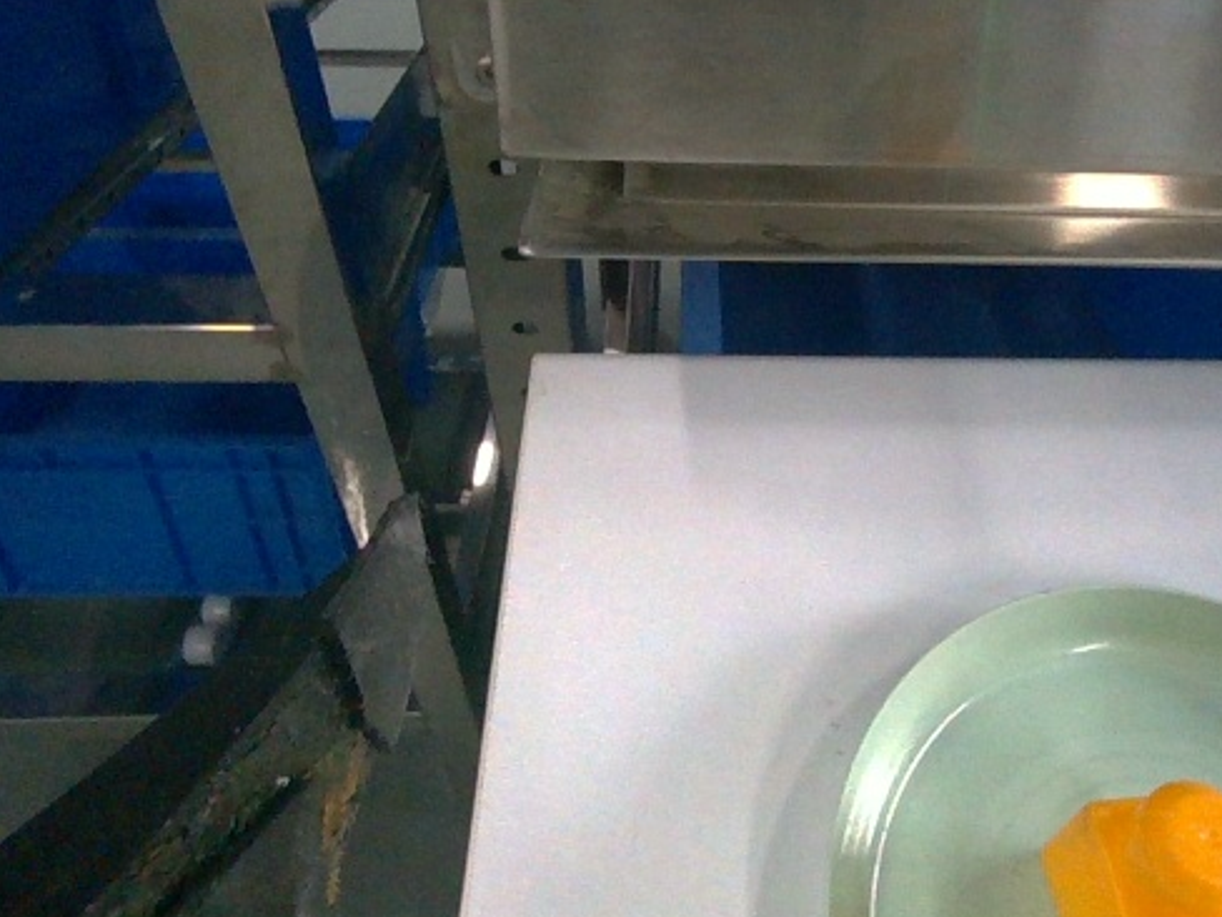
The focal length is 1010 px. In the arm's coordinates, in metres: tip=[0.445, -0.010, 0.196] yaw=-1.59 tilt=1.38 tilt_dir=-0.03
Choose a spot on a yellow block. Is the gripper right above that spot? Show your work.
Yellow block: at (1163, 865)
Spot straight below the gripper: below the picture
Error right in the picture ≈ 0.080 m
Error up in the picture ≈ 0.021 m
Picture right, in the arm's axes = (cos(yaw), sin(yaw)) = (cos(-1.59), sin(-1.59)) = (-0.019, -1.000)
Picture up, in the arm's axes = (-sin(yaw), cos(yaw)) = (1.000, -0.019)
Move = error right · picture right + error up · picture up = 0.080 · (-0.019, -1.000) + 0.021 · (1.000, -0.019) = (0.019, -0.080) m
New position = tip + move = (0.445, -0.010) + (0.019, -0.080) = (0.464, -0.090) m
Length of the move = √(0.019² + (-0.080)²) = 0.082 m
Lined up (within 0.02 m)? 0.082 ≥ 0.02, so no
